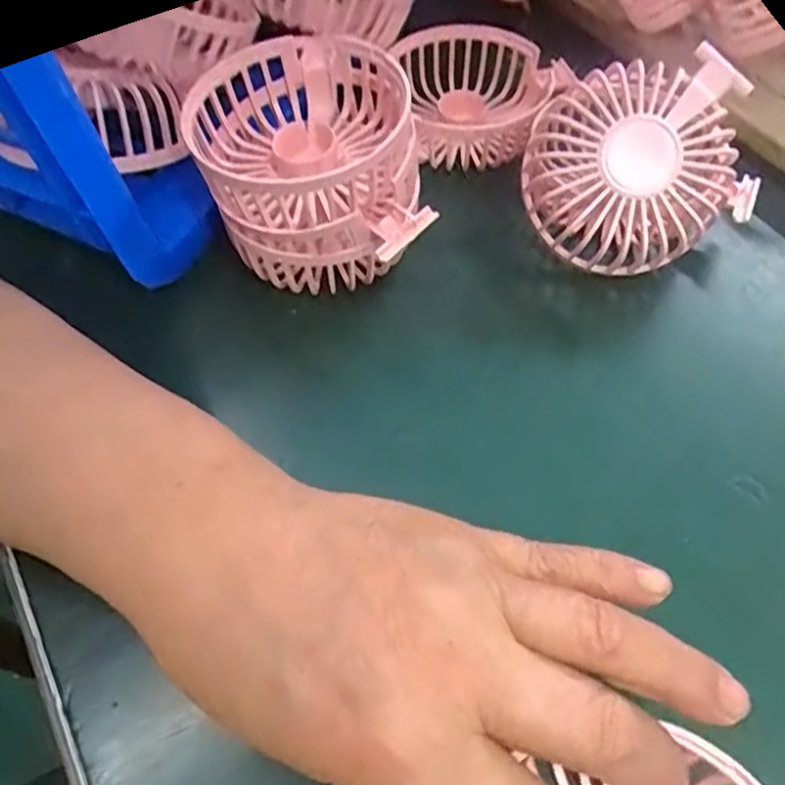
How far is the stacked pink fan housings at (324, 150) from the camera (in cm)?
29.7
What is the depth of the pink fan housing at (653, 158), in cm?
29.6
